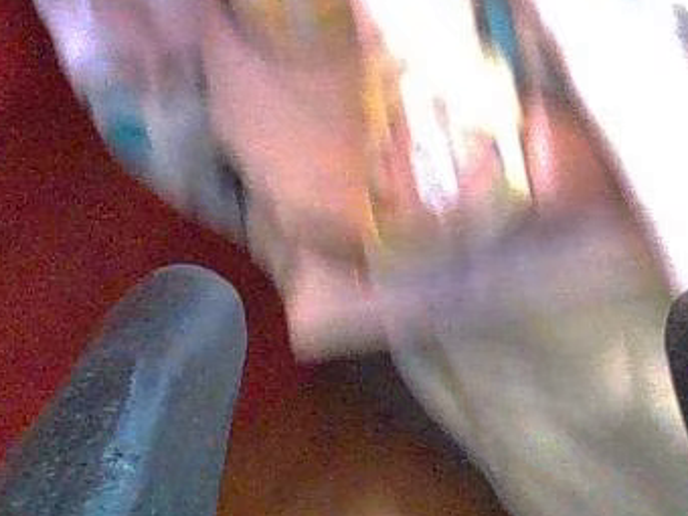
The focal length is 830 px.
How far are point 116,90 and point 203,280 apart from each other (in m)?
0.278

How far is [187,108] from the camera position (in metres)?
0.346

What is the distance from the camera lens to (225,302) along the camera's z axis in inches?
3.77

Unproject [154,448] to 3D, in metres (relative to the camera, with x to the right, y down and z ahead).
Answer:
(-0.016, 0.016, 0.067)

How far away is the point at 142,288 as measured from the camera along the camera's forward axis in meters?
0.095

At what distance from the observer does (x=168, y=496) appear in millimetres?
70

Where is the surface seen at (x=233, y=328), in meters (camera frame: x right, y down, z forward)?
(-0.013, 0.008, 0.097)

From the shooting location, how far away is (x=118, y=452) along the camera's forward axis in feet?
0.213

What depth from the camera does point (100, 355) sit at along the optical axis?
7.9cm

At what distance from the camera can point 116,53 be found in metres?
0.349

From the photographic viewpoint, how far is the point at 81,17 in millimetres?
346

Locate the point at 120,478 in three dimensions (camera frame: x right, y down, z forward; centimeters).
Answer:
(-1.7, 1.7, 6.3)

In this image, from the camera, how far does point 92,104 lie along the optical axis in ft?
1.175
